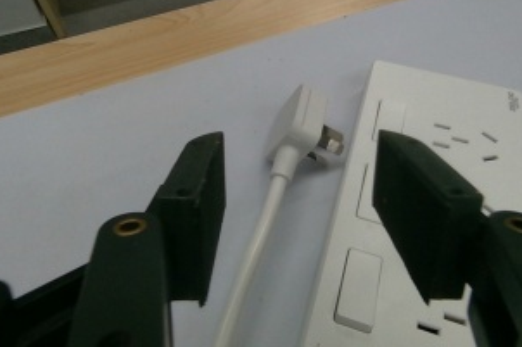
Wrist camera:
- How long is the switch at (356, 299) please, in centimetres? Format: JSON
- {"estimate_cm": 2.9}
- What's the grasp width for the switch at (356, 299), in centimetres? Format: JSON
- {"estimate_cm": 1.4}
- Distance from camera: which is greater, the switch at (356, 299) or the white plug at (299, 133)? Format: JSON
- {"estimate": "white plug"}
- Estimate the distance from the camera to the white power strip at (464, 116). Answer in centimetres. Format: JSON
- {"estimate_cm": 19.7}
- Kindly provide the distance between the white power strip at (464, 116) and the switch at (356, 299). Answer in centimetres. Format: JSON
- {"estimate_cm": 11.6}
